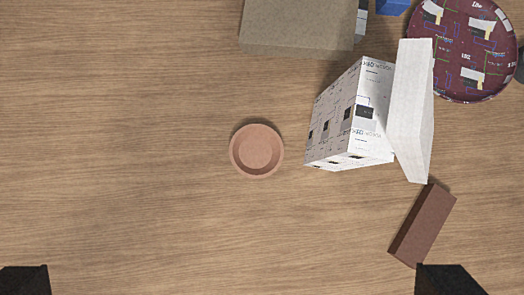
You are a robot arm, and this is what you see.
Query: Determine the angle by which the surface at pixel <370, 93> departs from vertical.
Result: About 90 degrees
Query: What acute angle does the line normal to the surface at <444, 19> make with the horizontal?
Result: About 90 degrees
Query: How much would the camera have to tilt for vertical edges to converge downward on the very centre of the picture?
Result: About 10 degrees
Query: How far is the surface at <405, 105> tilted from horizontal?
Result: About 33 degrees
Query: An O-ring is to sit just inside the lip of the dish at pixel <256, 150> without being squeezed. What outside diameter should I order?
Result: About 2.3in
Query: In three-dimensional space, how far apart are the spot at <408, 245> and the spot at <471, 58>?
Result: About 10.9in
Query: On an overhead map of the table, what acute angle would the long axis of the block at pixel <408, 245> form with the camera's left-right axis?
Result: About 56 degrees
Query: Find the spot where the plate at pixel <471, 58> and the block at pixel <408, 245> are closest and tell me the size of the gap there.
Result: About 4.4in
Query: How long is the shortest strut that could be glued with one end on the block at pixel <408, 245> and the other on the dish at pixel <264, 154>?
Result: About 6.9in
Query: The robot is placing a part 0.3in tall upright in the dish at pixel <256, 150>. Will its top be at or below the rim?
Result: Yes
